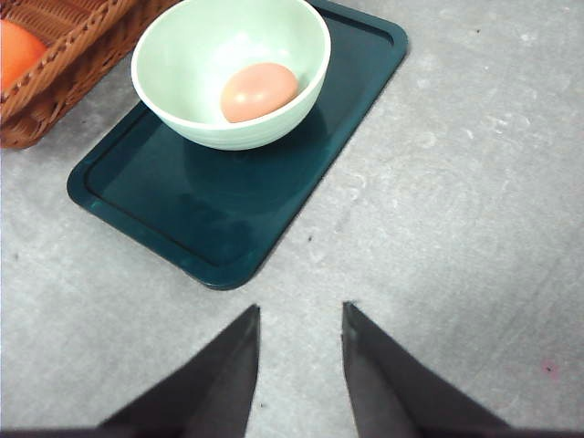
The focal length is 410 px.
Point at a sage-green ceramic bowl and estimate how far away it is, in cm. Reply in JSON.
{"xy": [202, 41], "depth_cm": 31.7}
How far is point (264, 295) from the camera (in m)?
0.26
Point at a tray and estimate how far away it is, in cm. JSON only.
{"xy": [212, 210], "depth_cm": 29.0}
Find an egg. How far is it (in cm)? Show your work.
Position in the image: (260, 88)
Edge pixels: (221, 108), (291, 73)
Apparent size = √((291 − 221)² + (108 − 73)²) = 78 px
Physical size ≈ 5.5 cm
Distance from the camera = focal length × physical size ÷ apparent size = 410 × 5.5 ÷ 78 = 28.9 cm
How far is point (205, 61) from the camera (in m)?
0.32
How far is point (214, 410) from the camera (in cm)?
7.7
